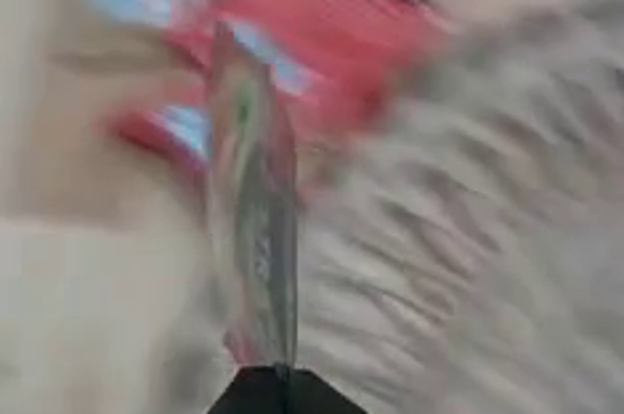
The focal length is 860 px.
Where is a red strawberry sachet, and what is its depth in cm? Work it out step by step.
Position in the image: (330, 17)
Opposite edges: (199, 8), (361, 134)
Span in pixels = sqrt((361 - 199)**2 + (134 - 8)**2) = 205 px
Actual span ~ 7.3 cm
Depth = focal length * actual span / span in pixels = 860 * 7.3 / 205 = 30.6 cm
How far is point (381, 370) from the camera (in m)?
0.253
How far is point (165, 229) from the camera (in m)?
0.275
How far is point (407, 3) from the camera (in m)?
0.290
